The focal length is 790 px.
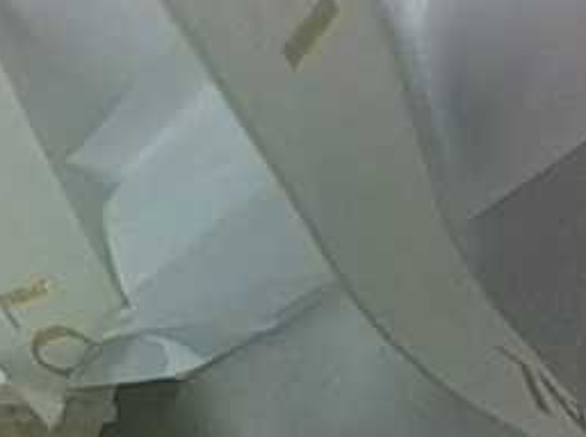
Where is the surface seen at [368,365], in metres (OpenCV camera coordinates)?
(0.015, 0.028, 0.150)

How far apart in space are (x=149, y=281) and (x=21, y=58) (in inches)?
1.31

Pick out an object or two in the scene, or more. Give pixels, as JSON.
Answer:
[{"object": "ribbon", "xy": [308, 210]}]

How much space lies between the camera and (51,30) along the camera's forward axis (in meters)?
0.090

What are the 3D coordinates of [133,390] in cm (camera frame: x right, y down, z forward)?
(-3.4, 3.6, 16.0)

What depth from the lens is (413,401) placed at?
0.146 m

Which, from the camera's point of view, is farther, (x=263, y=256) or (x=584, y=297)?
(x=584, y=297)

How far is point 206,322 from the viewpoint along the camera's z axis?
0.351 ft

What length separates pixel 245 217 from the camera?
0.098 meters

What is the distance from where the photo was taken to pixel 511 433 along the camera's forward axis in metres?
0.139

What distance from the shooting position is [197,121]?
0.311ft

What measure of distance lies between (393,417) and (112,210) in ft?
0.243

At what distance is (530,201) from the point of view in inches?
6.11

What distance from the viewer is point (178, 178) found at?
0.314 feet

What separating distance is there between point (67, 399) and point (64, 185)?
0.125ft
